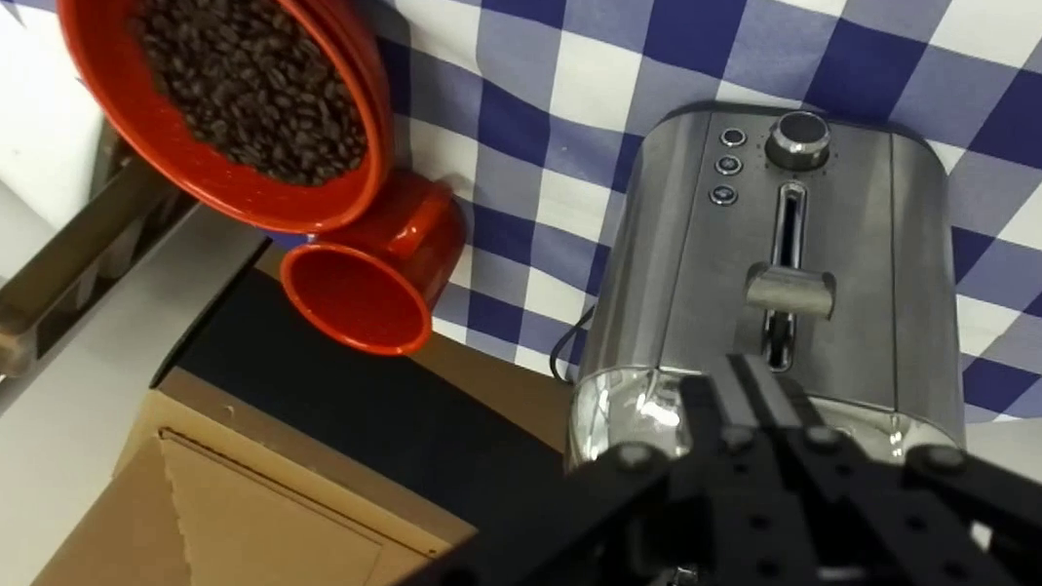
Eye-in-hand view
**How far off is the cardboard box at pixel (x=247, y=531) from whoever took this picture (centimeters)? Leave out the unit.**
79.2

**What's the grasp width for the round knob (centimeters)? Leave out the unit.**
2.6

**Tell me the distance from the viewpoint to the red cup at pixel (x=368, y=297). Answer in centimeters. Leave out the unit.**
45.7

